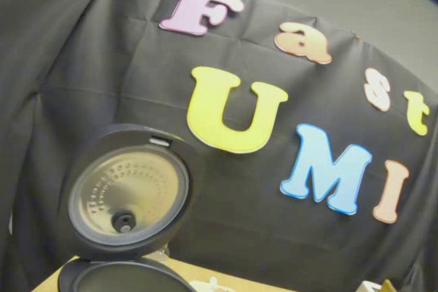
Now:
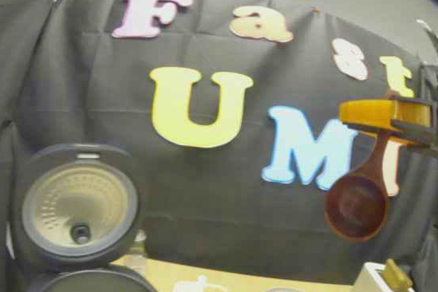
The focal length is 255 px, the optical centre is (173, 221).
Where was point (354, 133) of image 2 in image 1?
[368, 160]
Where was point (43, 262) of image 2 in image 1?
[77, 248]
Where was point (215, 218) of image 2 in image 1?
[229, 222]
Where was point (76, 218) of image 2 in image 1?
[122, 205]
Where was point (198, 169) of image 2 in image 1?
[220, 172]
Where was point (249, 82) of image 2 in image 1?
[284, 97]
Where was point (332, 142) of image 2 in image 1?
[347, 165]
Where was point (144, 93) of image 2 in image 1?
[182, 89]
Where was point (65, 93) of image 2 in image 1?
[101, 75]
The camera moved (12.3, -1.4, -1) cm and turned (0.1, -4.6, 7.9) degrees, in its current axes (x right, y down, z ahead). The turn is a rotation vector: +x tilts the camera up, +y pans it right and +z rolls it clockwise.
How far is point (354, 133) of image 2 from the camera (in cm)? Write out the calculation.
Same point in image 1: (368, 160)
Lens distortion: too large to triangulate
Estimated depth ≈ 74.9 cm
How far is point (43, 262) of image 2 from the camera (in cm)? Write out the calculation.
Same point in image 1: (77, 248)
Lens distortion: too large to triangulate
Estimated depth ≈ 43.3 cm
